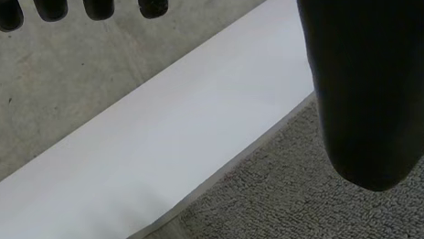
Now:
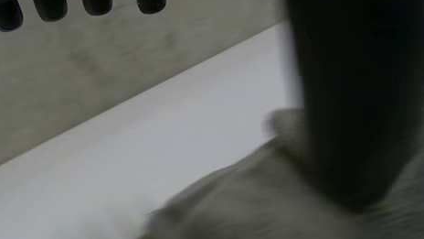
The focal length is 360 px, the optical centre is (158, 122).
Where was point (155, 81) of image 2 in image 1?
[199, 41]
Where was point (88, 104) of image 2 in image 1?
[136, 70]
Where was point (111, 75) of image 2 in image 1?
[156, 38]
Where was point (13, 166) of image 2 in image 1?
[76, 139]
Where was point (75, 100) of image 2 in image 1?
[124, 67]
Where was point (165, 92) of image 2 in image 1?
[217, 48]
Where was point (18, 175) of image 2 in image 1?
[89, 146]
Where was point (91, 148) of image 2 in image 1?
[164, 109]
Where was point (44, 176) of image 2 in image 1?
[123, 142]
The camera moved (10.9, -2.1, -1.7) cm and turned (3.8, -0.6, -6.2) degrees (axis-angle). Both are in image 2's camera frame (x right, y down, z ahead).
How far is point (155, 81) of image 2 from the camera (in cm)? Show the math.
Same point in image 1: (199, 41)
Lens distortion: small
With the camera's turn undone = (199, 41) rotated by (-3.8, 0.6, 6.2) degrees = (209, 71)
Disparity in x = 209 - 155 = 54 px
Pixels from centre = 209 - 158 = 51 px
Depth = (focal length × move right - pixels from centre × move ahead) / disparity = (360 × 10.9 - 51 × (-1.7)) / 54 = (3924 - (-86.7)) / 54 = 4010.7 / 54 = 74.3 cm
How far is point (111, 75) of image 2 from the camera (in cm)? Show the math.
Same point in image 1: (156, 38)
Lens distortion: small
With the camera's turn undone = (156, 38) rotated by (-3.8, 0.6, 6.2) degrees = (167, 63)
Disparity in x = 167 - 111 = 56 px
Pixels from centre = 167 - 158 = 9 px
Depth = (focal length × move right - pixels from centre × move ahead) / disparity = (360 × 10.9 - 9 × (-1.7)) / 56 = (3924 - (-15.3)) / 56 = 3939.3 / 56 = 70.3 cm
